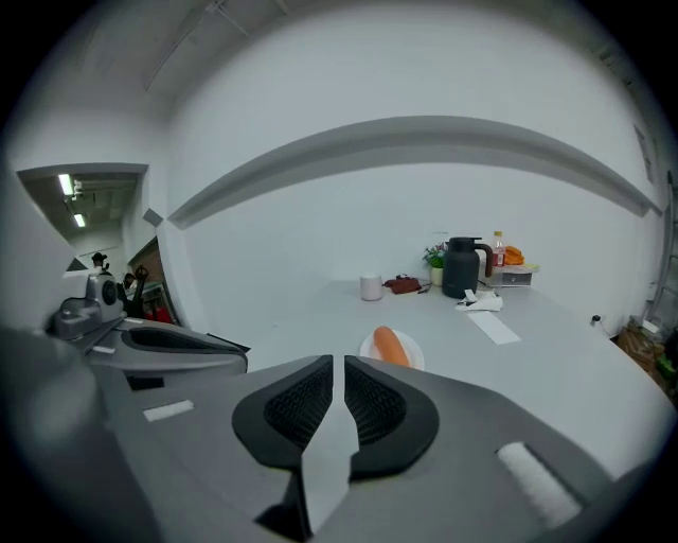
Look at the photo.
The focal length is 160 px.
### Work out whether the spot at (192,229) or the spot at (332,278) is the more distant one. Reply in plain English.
The spot at (192,229) is further away.

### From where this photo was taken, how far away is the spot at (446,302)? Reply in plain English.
It's about 47.4 cm away.

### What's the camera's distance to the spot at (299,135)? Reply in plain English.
57.5 cm or so.

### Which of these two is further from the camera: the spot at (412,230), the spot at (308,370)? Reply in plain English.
the spot at (412,230)

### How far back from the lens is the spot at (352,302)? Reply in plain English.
Close to 57.7 cm.

